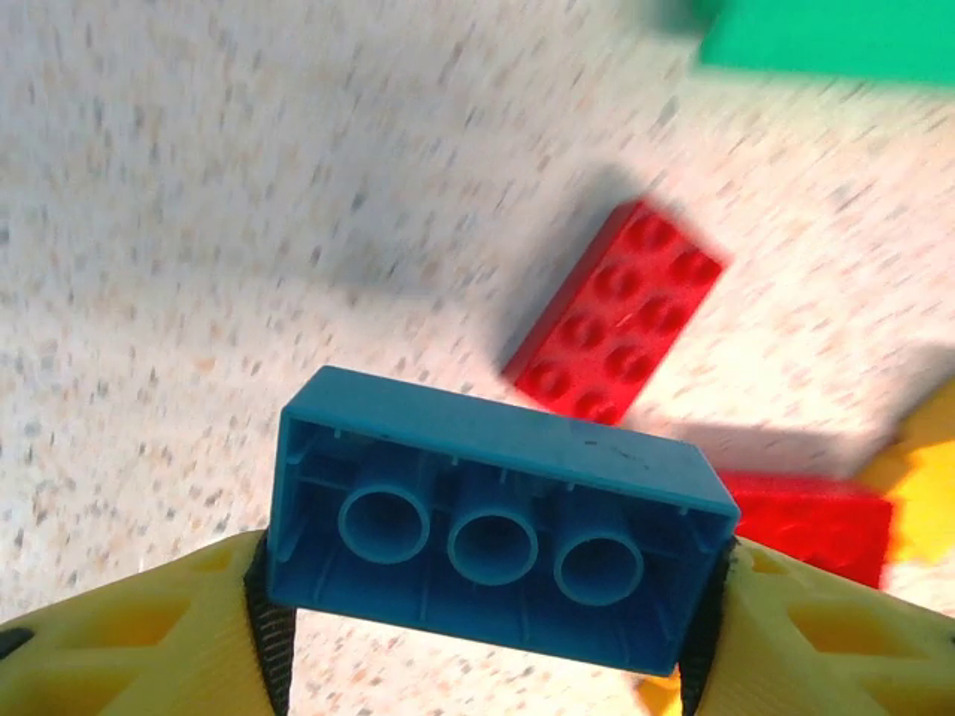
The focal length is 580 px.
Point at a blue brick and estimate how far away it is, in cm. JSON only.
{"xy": [436, 510], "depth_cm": 8.9}
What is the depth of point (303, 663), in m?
0.174
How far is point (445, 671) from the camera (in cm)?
18.2
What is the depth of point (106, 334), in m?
0.156
